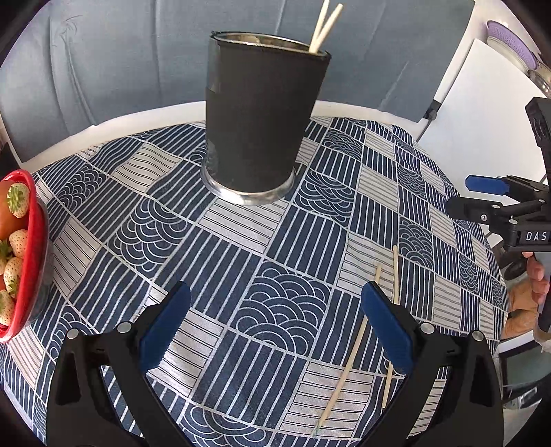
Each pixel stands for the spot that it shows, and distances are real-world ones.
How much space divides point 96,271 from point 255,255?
6.43 inches

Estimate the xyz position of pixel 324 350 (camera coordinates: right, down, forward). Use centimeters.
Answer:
(4.3, 11.1, 15.7)

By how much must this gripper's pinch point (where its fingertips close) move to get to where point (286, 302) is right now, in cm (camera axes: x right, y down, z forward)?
(1.1, 3.4, 4.7)

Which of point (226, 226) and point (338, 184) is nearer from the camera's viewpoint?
point (226, 226)

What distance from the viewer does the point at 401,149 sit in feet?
1.289

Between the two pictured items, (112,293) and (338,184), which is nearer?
(112,293)

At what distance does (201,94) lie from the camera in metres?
0.315

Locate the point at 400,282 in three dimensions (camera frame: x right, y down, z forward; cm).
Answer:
(14.8, 6.9, 21.0)

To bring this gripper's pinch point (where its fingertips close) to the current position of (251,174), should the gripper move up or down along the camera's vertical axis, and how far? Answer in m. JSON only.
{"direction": "up", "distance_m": 0.083}

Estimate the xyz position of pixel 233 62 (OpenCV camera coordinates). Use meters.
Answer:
(-0.029, -0.113, 0.114)

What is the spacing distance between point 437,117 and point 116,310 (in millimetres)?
985

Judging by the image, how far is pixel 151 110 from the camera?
0.296 m

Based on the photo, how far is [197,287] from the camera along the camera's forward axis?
0.552ft

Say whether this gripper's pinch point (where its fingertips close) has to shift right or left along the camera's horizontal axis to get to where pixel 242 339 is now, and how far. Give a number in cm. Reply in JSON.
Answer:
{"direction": "left", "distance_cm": 2.6}

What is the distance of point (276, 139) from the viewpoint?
17.4cm

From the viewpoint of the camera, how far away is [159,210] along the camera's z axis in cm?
19.9

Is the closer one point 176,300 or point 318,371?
point 176,300

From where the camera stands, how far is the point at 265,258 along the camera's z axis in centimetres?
19.7

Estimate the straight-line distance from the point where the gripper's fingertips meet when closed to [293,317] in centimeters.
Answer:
6.3

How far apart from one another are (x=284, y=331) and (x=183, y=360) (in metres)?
0.089

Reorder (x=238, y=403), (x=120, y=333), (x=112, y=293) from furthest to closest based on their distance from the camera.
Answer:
1. (x=112, y=293)
2. (x=238, y=403)
3. (x=120, y=333)

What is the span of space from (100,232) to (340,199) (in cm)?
28.9

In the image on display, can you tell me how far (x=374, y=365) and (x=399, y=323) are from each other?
0.138 metres

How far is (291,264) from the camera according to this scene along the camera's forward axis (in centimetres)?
19.9

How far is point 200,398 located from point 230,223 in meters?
0.167

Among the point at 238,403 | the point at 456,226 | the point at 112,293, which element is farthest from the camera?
the point at 456,226

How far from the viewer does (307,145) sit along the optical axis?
1.031 feet
